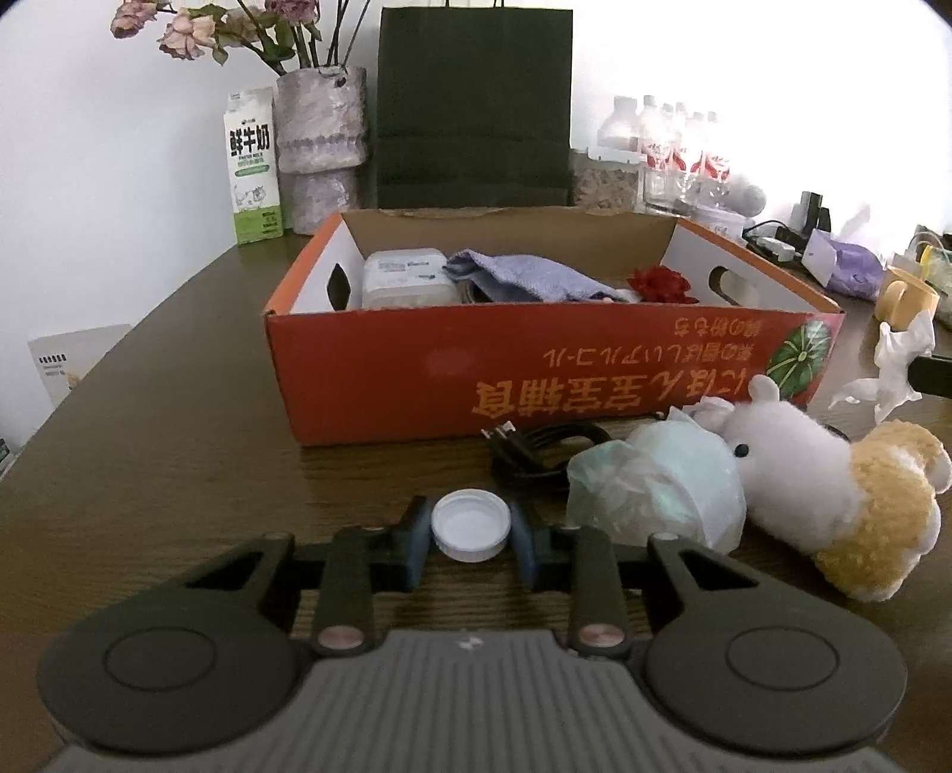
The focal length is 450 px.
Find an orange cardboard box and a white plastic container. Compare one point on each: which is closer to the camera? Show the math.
Orange cardboard box: pixel (381, 380), depth: about 18.9 cm
White plastic container: pixel (404, 276), depth: about 28.7 cm
Comparison: 18.9 < 28.7
Closer to the camera: orange cardboard box
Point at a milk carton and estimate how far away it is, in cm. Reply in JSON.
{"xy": [253, 166], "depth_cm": 51.4}
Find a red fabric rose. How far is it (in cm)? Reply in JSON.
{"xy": [661, 282], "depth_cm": 33.4}
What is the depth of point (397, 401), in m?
0.197
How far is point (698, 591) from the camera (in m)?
0.067
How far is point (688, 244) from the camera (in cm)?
37.4
